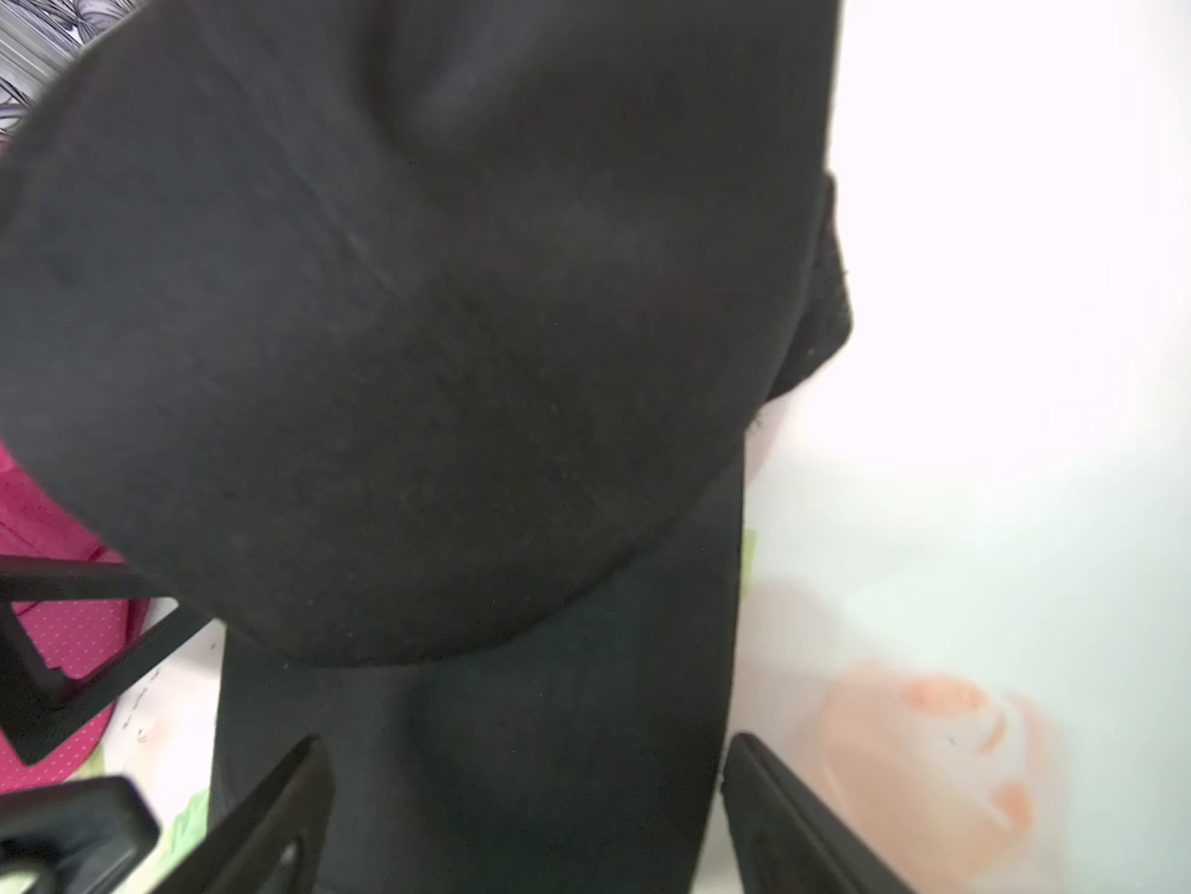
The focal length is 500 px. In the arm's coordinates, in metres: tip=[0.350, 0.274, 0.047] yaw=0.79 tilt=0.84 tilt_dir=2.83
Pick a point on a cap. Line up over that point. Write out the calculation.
Cap: pixel (384, 302)
Spot straight below the gripper: (592, 720)
Error right in the image ≈ 0.004 m
Error up in the image ≈ 0.060 m
Image right, in the arm's axes = (cos(yaw), sin(yaw)) = (cos(0.79), sin(0.79)) = (0.704, 0.710)
Image up, in the arm's axes = (-sin(yaw), cos(yaw)) = (-0.710, 0.704)
Move = error right * image right + error up * image up = 0.004 * (0.704, 0.710) + 0.060 * (-0.710, 0.704) = (-0.040, 0.045) m
Goal = tip + move = (0.350, 0.274) + (-0.040, 0.045) = (0.310, 0.319) m
Distance to move = sqrt((-0.040)^2 + 0.045^2) = 0.060 m
Lined up already (within 0.02 m)? 0.060 >= 0.02, so no
